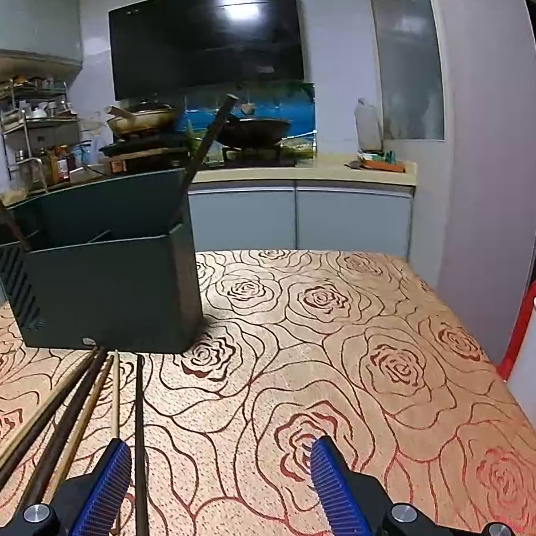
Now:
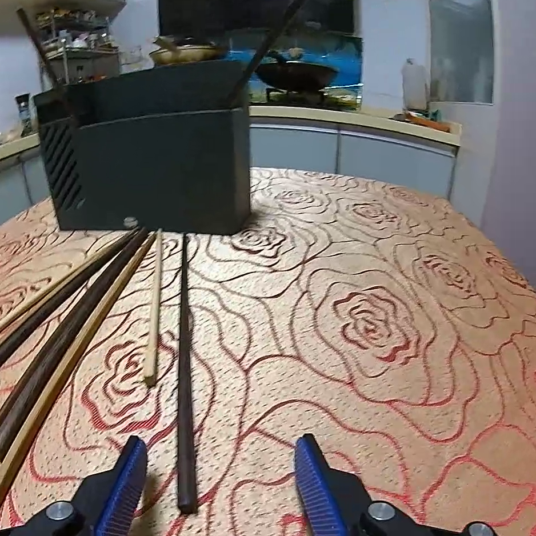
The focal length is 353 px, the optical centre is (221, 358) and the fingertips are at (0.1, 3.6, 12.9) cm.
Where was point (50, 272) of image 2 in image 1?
[21, 402]
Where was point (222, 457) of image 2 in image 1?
out of view
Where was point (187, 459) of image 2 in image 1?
out of view
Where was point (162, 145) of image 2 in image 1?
[108, 272]
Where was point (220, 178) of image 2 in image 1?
[165, 299]
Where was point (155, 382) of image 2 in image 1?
[119, 530]
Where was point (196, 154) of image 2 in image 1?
[140, 279]
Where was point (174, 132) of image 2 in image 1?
[118, 260]
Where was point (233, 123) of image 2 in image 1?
[173, 244]
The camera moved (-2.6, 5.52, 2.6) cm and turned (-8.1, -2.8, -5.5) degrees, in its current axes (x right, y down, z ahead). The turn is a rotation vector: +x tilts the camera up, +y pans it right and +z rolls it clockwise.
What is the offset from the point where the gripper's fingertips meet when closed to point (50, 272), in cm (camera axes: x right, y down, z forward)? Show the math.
Match in image 1: (21, 402)
Lens distortion: too large to triangulate
Depth ≈ 27.0 cm
Right of the camera ≈ -14.5 cm
Down from the camera ≈ -7.3 cm
Offset = (right, down, depth) - fingertips = (-14.5, -7.3, 27.0) - (0.1, 3.6, 12.9) = (-14.6, -10.9, 14.1) cm
Would the fingertips close on that exact spot? no
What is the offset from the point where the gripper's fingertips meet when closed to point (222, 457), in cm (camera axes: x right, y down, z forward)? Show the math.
Match in image 1: out of view, so can't triangulate
Depth ≈ 13.7 cm
Right of the camera ≈ 0.1 cm
Down from the camera ≈ 4.0 cm
Offset = (right, down, depth) - fingertips = (0.1, 4.0, 13.7) - (0.1, 3.6, 12.9) = (0.0, 0.4, 0.8) cm
Would the fingertips close on that exact spot? maybe
